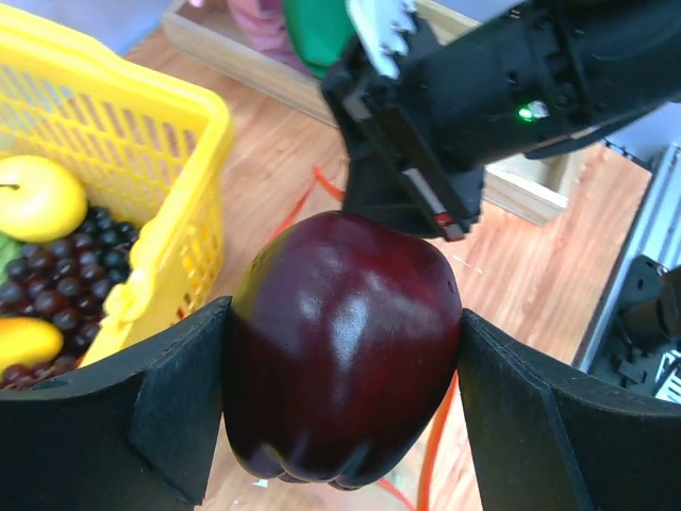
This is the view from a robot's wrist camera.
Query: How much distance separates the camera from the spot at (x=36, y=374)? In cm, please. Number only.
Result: 33.3
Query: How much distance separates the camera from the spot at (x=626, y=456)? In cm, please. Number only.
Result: 5.5
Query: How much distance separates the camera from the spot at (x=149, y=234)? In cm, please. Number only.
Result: 23.2
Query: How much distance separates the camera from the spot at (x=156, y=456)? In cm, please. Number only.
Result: 8.3
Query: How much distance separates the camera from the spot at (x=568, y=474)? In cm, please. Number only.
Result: 6.7
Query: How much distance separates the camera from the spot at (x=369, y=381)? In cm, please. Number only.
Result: 10.9
